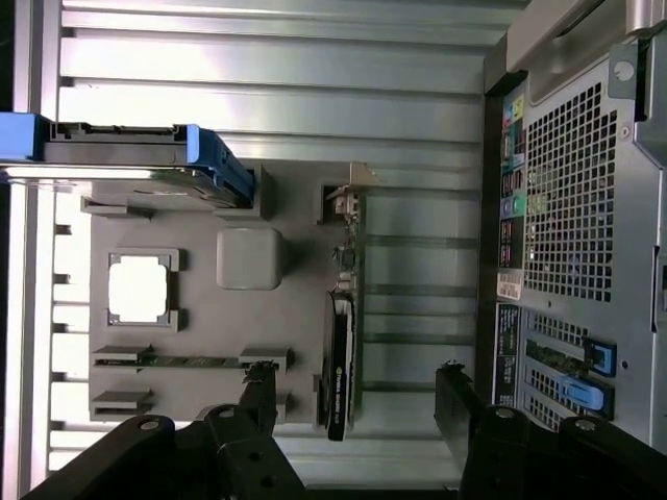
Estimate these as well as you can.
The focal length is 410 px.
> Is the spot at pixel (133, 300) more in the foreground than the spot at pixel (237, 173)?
No
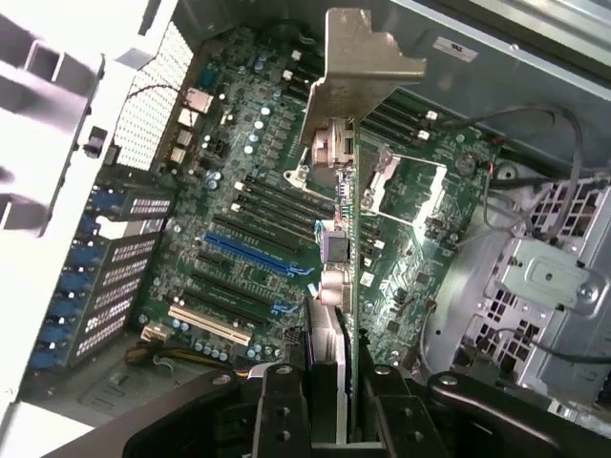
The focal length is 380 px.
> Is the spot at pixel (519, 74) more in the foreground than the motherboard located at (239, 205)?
Yes
